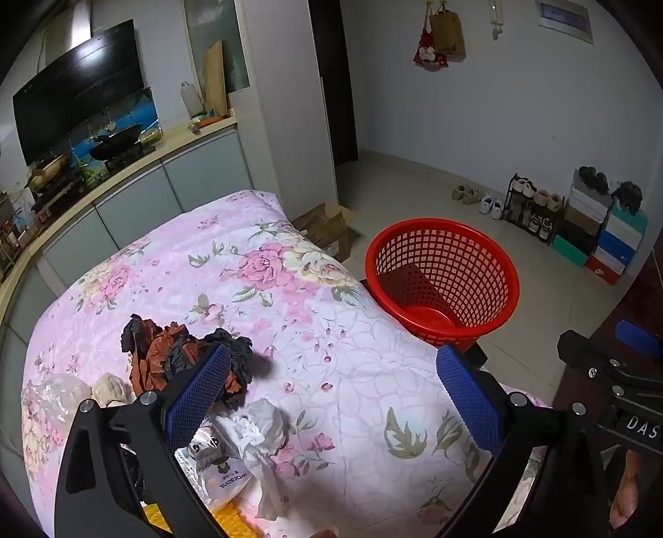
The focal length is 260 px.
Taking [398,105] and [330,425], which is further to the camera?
[398,105]

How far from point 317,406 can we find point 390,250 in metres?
0.256

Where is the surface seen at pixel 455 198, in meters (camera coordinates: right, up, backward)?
(0.901, 0.557, -1.632)

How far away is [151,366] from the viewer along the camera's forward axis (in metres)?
0.160

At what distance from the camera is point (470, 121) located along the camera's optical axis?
54.53 inches

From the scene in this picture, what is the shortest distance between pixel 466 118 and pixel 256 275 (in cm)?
189.7

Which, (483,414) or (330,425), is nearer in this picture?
(483,414)

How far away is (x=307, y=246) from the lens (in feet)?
1.078

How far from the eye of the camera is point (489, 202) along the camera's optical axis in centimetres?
146.2

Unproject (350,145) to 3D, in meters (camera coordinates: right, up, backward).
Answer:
(0.198, 1.268, -2.260)

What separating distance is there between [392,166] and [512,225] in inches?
47.49

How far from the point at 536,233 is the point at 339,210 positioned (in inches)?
50.72

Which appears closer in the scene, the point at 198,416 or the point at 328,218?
the point at 198,416

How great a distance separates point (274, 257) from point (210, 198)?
39.23 inches

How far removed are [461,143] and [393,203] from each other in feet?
2.492

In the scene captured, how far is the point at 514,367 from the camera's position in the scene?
770 mm

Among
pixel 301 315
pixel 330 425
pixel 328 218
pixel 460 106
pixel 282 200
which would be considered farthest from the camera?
pixel 460 106

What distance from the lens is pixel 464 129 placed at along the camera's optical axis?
1.456 meters

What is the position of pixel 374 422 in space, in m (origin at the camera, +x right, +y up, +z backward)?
(0.033, -0.111, -0.168)

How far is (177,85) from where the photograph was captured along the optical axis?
101.2 cm

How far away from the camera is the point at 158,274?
1.076ft

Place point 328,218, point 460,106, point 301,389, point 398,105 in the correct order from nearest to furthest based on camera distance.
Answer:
point 301,389
point 328,218
point 460,106
point 398,105

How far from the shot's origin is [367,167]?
2.168m
